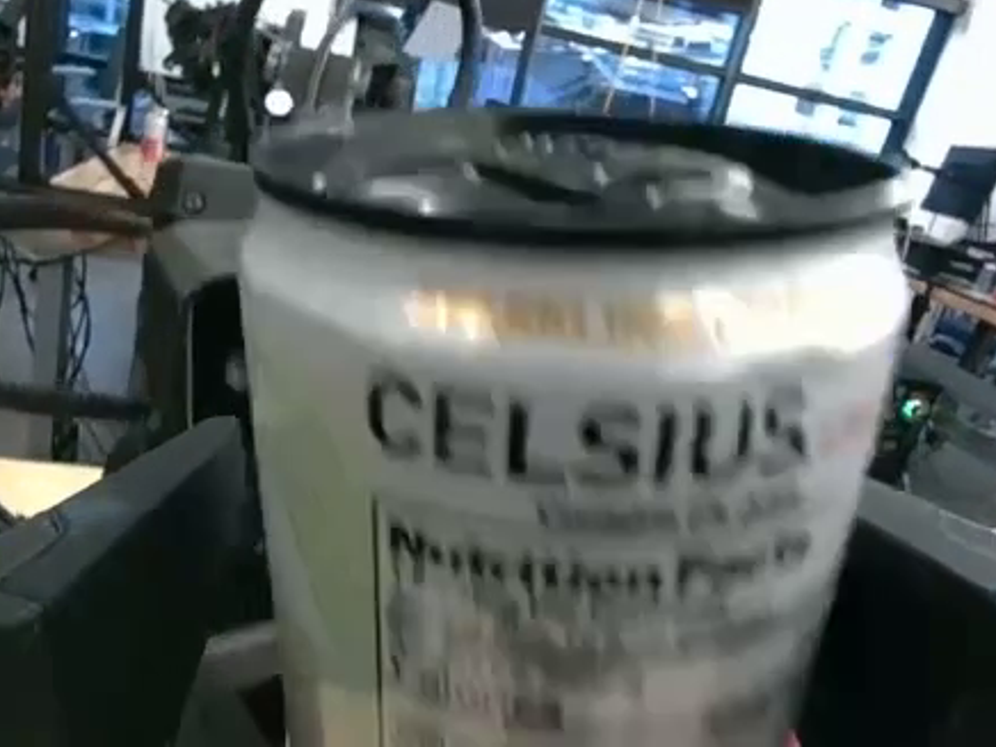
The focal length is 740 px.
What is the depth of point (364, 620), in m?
0.062
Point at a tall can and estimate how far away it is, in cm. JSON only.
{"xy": [572, 302], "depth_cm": 4.9}
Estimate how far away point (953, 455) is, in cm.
324.3
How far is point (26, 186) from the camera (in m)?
1.783
